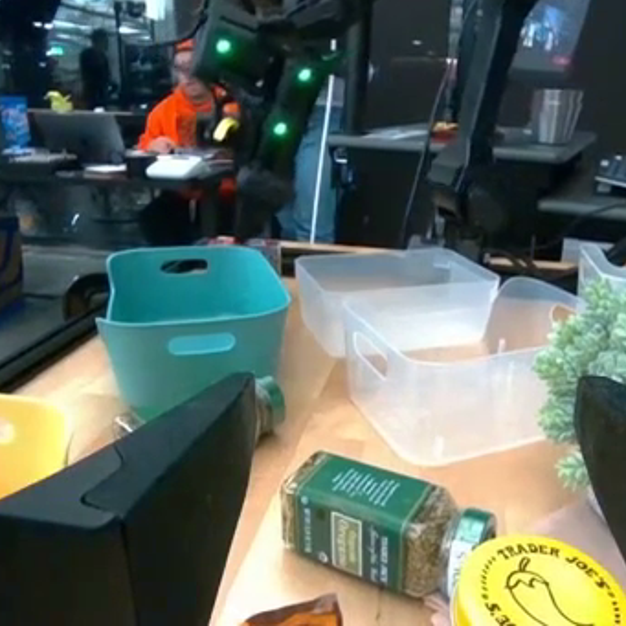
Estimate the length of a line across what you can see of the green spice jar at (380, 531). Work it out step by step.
True size ≈ 5.4 cm
Edge pixels: (363, 577), (401, 475)
Size in pixels = sqrt((401 - 363)^2 + (577 - 475)^2) = 109 px
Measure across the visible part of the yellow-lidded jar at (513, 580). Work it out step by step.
True size ≈ 4.6 cm
Edge pixels: (456, 580), (614, 580)
Size in pixels = 614 - 456 = 158 px
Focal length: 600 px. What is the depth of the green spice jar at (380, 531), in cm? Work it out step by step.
Distance = focal length * true size / size in pixels = 600 * 5.4 / 109 = 29.7 cm
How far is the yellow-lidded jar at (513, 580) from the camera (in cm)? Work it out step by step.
Distance = focal length * true size / size in pixels = 600 * 4.6 / 158 = 17.5 cm
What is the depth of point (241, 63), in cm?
57.1
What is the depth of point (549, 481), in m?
0.391
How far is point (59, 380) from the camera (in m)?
0.497
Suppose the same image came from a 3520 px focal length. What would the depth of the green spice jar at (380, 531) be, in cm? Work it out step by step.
Distance = focal length * true size / size in pixels = 3520 * 5.4 / 109 = 174.4 cm
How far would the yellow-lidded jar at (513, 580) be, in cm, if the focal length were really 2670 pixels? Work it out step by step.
Distance = focal length * true size / size in pixels = 2670 * 4.6 / 158 = 77.7 cm
